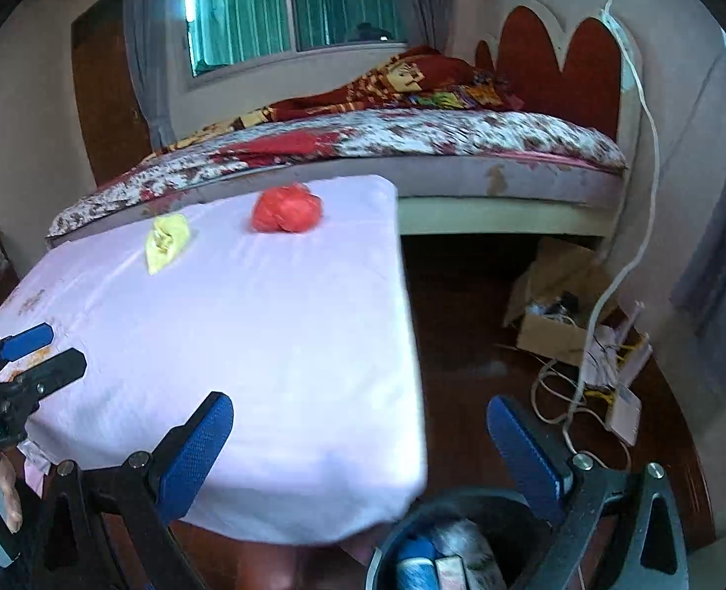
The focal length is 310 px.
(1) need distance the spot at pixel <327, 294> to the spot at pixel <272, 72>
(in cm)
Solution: 207.2
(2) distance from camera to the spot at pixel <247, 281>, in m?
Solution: 0.321
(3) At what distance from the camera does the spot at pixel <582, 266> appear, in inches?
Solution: 30.6
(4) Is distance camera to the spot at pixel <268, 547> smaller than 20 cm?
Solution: nope
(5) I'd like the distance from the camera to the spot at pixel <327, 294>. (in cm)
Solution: 28.5
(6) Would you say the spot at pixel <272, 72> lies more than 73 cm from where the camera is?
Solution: yep
